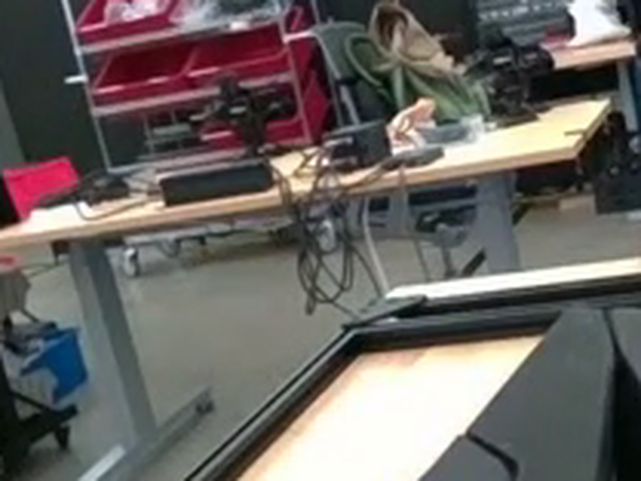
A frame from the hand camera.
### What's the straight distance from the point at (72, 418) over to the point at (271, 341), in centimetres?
73.5cm

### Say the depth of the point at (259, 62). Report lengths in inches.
194.8in

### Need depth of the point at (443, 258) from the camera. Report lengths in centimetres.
344.7cm

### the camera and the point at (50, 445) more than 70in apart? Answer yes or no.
yes

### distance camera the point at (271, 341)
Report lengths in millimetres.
3832mm

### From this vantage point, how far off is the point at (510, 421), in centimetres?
7.7cm

